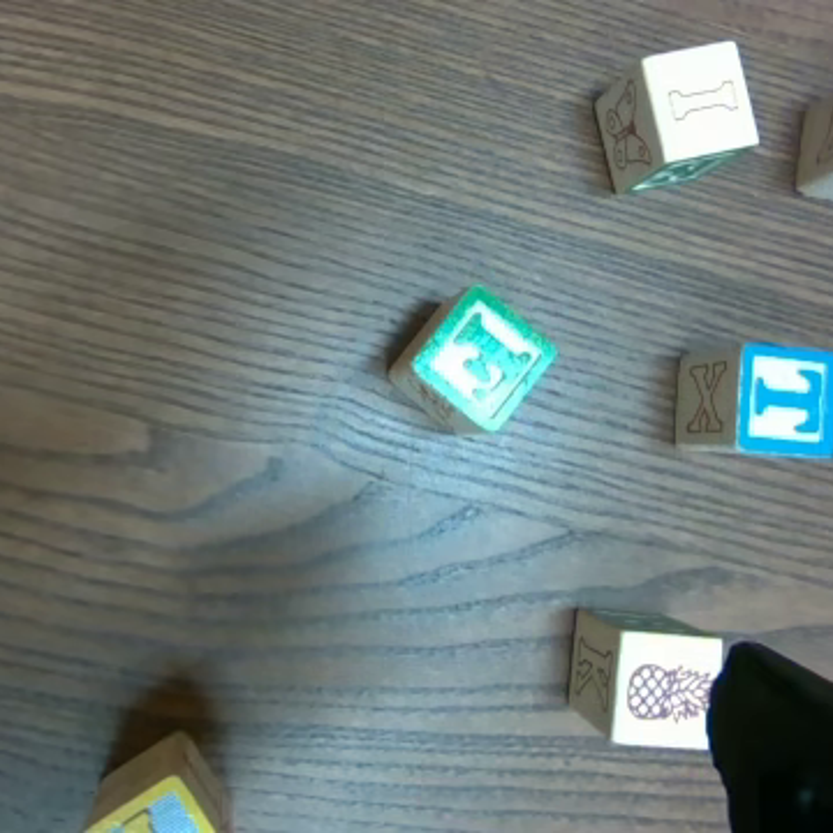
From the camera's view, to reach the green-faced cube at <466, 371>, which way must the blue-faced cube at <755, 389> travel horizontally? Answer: left
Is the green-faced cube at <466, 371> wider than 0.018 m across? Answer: Yes.
